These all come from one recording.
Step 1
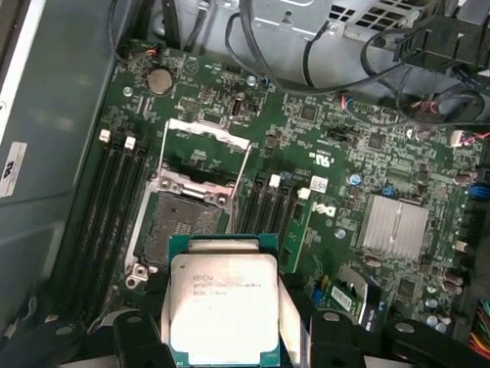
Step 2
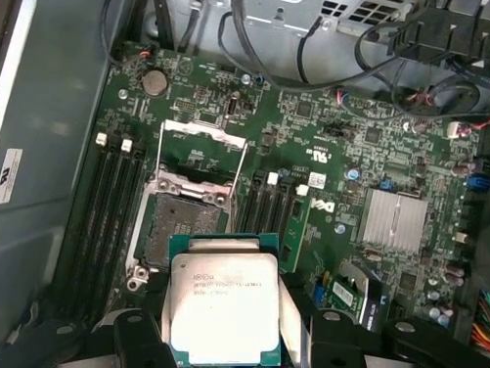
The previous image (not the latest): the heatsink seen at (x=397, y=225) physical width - 0.047 m
